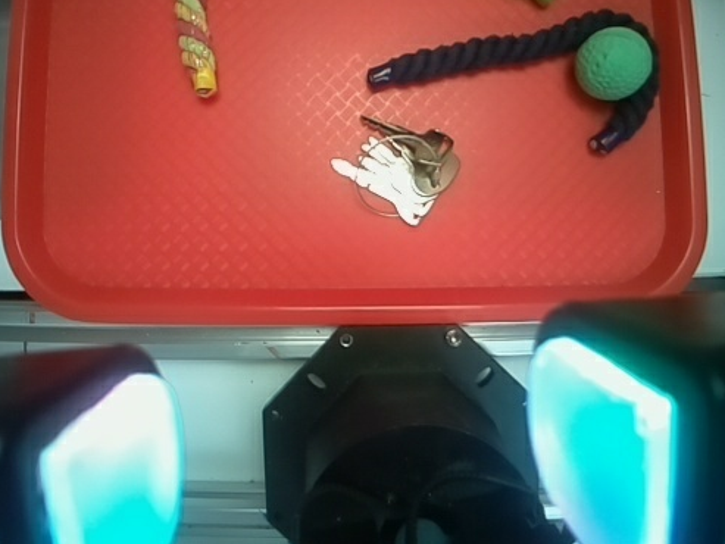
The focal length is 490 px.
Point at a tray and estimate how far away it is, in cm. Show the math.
Position in the image: (355, 303)
Edge pixels: (9, 84), (696, 84)
Size in the image = 696 − 9 = 687 px
True size ≈ 40.2 cm
Distance from the camera = focal length × true size / size in the image = 490 × 40.2 / 687 = 28.7 cm
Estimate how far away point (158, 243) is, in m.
0.276
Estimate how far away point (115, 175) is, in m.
0.277
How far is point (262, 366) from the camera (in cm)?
27.5
